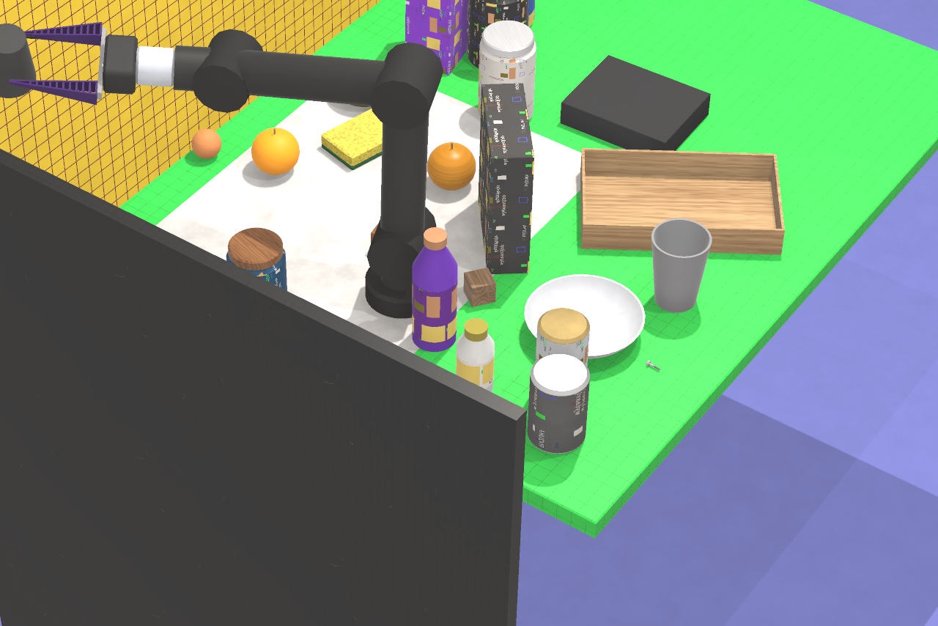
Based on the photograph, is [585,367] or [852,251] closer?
[585,367]

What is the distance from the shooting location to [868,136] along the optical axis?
11.336 feet

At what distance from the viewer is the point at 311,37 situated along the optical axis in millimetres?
3996

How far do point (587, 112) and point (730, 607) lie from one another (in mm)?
998

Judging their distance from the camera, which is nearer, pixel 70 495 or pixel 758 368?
pixel 70 495

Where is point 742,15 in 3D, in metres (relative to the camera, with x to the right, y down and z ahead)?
(0.426, -0.463, 3.675)

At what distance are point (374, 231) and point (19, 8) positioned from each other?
59.6 cm

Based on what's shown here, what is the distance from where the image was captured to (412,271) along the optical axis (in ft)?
10.141

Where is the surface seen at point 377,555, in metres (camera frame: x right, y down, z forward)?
(-0.109, 0.289, 2.814)

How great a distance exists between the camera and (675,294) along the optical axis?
3139 mm

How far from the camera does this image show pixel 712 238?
127.57 inches

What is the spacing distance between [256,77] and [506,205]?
1.233 ft

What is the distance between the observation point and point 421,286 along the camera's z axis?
3030 millimetres

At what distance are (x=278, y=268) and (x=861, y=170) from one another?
0.896 m

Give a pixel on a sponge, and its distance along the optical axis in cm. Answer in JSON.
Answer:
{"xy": [355, 140], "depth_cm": 338.6}

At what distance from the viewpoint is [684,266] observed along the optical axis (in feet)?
10.160

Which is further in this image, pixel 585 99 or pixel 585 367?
pixel 585 99

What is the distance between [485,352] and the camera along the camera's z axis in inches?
117.69

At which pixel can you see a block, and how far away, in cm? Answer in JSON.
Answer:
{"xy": [479, 286], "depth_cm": 314.6}
